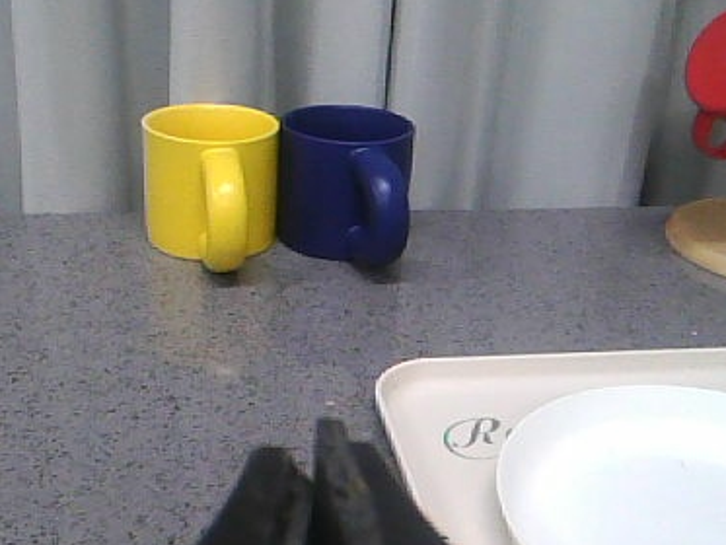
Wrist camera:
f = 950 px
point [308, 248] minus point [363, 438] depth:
7.2 inches.
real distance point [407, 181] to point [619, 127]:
7.6 inches.
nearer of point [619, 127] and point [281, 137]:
Point [281, 137].
